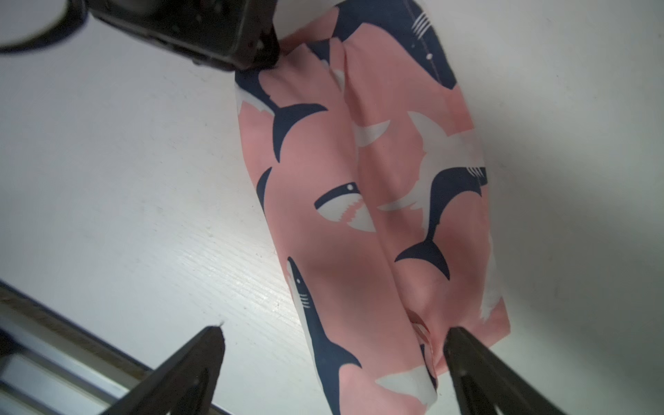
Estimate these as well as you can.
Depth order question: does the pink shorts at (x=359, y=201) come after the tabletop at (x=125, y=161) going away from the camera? No
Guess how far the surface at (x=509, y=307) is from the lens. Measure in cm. 21.1 cm, roughly.
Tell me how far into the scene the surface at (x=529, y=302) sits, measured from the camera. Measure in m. It's 0.213 m away.
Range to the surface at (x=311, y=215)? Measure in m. Somewhere near 0.147 m.
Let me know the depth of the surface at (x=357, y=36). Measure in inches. It's 7.2 in away.
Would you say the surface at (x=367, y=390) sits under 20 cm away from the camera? Yes
